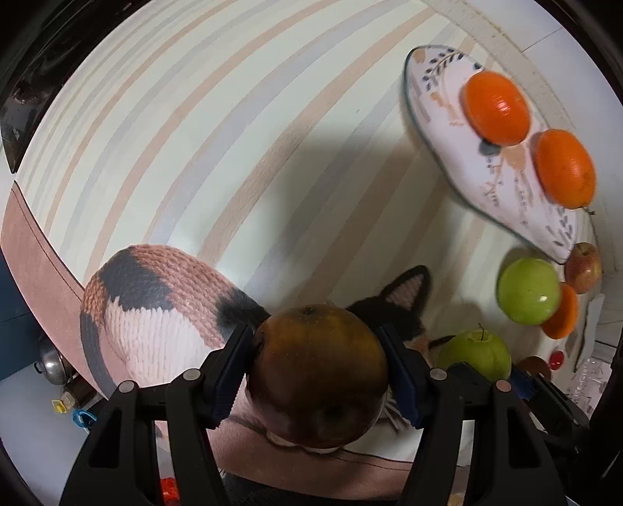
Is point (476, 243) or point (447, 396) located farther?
point (476, 243)

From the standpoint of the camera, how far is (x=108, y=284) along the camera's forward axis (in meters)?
0.116

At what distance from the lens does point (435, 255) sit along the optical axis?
143 millimetres

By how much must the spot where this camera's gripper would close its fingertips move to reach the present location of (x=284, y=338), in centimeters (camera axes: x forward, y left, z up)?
(-4.3, 1.1, 0.6)

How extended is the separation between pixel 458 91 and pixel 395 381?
216 millimetres

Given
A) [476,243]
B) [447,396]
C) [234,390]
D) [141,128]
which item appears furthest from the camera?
[476,243]

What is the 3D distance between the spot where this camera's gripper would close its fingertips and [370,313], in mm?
36

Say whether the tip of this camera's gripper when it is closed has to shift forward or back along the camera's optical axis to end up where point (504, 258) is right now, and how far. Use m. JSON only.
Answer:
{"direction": "forward", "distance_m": 0.023}

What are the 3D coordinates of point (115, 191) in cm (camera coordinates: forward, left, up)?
(11.4, 13.2, 4.8)

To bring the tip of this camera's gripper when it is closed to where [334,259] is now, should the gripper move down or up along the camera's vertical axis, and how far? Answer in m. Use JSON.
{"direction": "up", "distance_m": 0.037}

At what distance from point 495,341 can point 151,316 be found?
206 mm

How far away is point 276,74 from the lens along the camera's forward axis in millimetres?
124

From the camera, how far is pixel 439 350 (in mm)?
148

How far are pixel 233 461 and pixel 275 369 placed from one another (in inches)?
5.33

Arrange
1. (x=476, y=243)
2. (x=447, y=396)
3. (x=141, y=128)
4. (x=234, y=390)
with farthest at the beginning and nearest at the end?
(x=476, y=243)
(x=141, y=128)
(x=234, y=390)
(x=447, y=396)

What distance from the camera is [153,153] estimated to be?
11.6cm

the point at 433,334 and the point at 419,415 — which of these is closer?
the point at 419,415

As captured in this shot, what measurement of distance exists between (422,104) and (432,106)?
0.013 metres

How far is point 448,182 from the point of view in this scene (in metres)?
0.143

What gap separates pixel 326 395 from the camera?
7.5 centimetres

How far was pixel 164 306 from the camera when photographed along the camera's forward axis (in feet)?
0.403

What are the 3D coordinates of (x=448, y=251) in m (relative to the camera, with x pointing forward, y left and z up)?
(0.145, -0.092, 0.009)

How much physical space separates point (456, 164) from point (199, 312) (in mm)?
192

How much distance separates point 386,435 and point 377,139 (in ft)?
0.708

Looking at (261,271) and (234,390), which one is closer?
(234,390)

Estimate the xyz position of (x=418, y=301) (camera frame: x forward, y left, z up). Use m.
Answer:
(0.143, -0.068, -0.024)

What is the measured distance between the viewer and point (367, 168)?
13.5 cm
